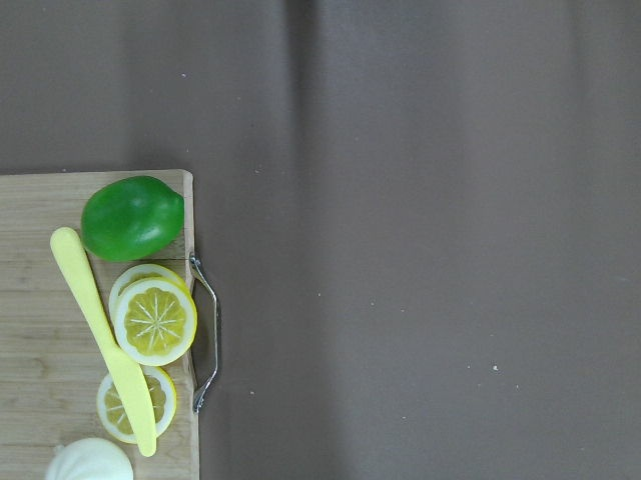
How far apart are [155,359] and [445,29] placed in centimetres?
30.8

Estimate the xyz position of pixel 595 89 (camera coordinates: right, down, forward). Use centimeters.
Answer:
(19.2, -10.5, 32.3)

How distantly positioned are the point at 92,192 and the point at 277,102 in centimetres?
15.0

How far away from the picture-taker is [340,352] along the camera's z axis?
0.34 meters

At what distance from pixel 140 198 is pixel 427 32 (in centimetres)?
22.9

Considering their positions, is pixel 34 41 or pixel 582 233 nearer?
pixel 582 233

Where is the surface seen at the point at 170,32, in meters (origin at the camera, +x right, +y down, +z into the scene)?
(-0.113, -0.155, 0.348)

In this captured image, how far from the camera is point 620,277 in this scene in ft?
1.06

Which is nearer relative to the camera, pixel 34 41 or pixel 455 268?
pixel 455 268

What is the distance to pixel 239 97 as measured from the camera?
343mm

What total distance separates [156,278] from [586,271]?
298mm

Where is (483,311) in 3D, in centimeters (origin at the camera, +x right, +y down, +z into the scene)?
(11.5, 5.2, 32.9)

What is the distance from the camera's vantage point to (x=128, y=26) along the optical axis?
350mm

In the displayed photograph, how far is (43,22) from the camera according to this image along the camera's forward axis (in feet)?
1.17

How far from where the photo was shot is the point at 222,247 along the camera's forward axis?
34.4 cm

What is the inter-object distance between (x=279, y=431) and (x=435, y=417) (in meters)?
0.11

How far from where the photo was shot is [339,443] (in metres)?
0.34

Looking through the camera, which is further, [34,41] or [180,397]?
[34,41]

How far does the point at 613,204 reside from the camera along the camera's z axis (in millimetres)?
322

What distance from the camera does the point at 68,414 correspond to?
1.105 feet

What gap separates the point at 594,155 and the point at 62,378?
0.41 metres
